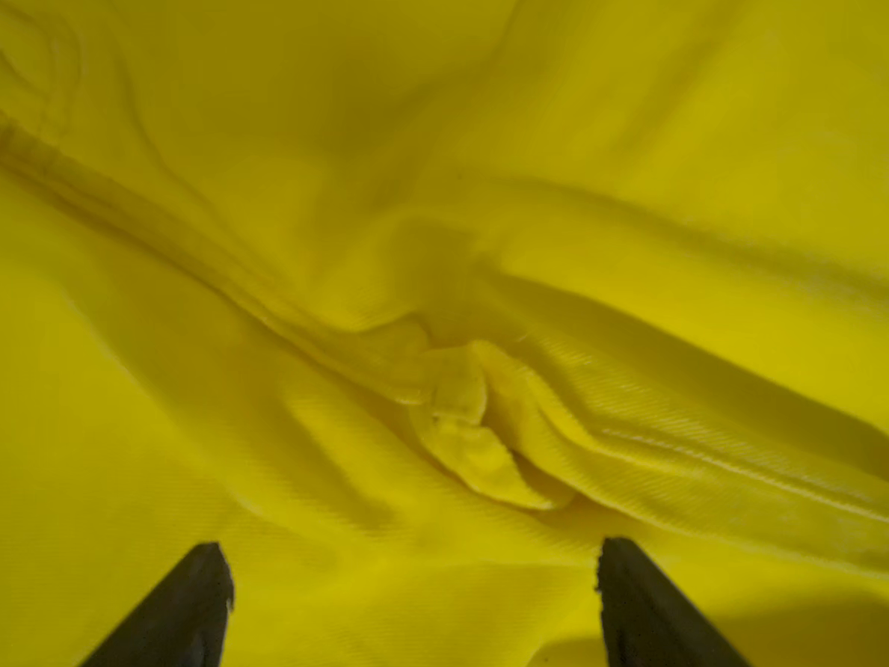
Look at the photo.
Measured sideways from the fingers, the position of the cloth near (411, 216) is 4 millimeters right.
To be level with the cloth near (411, 216), the gripper must still advance 84 millimeters.
For the arm to point straight at the cloth near (411, 216), its up/down shift in the gripper's own frame is 36 millimeters up.
